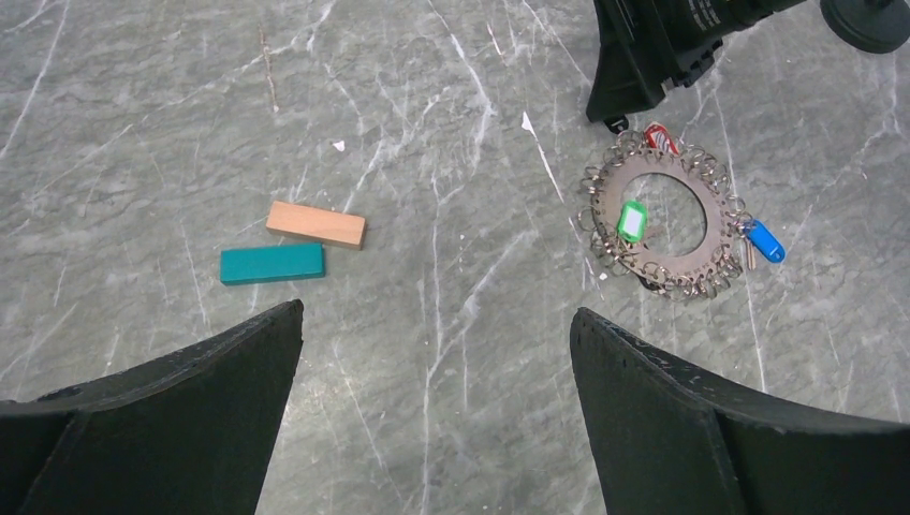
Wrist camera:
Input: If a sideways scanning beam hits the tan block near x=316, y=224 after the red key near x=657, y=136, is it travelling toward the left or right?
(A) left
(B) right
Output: (A)
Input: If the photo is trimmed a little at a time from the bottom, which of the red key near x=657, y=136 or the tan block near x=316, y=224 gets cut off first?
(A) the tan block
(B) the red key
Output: (A)
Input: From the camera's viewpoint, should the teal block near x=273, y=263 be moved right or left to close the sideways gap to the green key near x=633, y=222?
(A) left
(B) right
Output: (B)
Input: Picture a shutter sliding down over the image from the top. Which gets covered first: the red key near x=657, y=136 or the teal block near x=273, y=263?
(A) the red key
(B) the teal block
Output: (A)
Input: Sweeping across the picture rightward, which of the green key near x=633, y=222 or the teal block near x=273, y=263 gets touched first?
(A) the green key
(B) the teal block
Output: (B)
